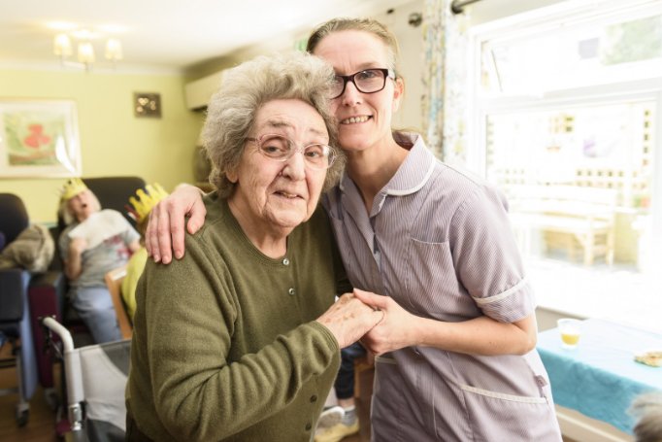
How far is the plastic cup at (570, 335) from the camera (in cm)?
219.1
